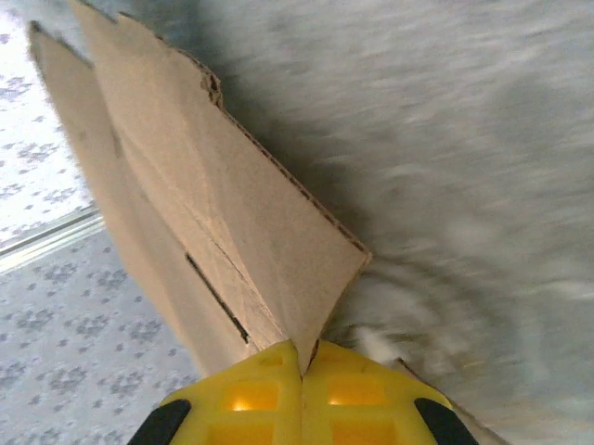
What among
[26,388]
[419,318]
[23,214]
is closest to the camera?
[419,318]

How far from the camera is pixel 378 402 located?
0.227 feet

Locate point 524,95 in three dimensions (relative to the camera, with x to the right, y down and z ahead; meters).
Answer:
(0.038, -0.022, 0.060)

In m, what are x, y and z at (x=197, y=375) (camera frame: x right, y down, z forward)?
(-0.173, 0.261, 0.618)

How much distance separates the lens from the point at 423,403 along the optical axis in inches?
2.42

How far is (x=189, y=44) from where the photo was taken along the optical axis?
0.436 feet

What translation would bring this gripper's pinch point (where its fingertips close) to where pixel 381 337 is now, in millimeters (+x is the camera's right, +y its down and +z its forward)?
(29, 5, 35)

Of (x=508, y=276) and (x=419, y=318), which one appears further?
(x=419, y=318)

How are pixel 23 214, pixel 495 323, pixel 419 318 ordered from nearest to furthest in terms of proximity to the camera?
pixel 495 323 < pixel 419 318 < pixel 23 214

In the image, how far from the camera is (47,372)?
1.854 feet

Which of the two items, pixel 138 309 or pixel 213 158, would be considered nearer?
pixel 213 158

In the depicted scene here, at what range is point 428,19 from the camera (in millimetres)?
66

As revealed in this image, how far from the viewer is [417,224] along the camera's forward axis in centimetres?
9.1

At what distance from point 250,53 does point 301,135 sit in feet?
0.097

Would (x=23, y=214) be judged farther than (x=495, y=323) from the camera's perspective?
Yes

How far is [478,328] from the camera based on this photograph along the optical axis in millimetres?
92

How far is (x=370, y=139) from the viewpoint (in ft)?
0.295

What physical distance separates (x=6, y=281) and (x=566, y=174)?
780 millimetres

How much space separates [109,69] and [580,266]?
22.3 centimetres

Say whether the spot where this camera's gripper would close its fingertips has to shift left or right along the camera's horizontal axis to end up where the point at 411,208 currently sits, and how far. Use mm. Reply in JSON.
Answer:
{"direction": "right", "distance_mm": 27}

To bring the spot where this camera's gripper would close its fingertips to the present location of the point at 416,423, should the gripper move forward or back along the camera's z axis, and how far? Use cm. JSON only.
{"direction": "back", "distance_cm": 3.7}

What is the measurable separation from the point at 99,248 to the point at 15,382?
24.2 cm

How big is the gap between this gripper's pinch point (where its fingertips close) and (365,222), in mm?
42

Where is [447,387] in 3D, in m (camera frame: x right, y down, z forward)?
(0.047, 0.052, 0.113)

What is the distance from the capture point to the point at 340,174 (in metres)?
0.105

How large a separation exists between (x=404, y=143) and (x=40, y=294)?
0.722 meters

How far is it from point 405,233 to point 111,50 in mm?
178
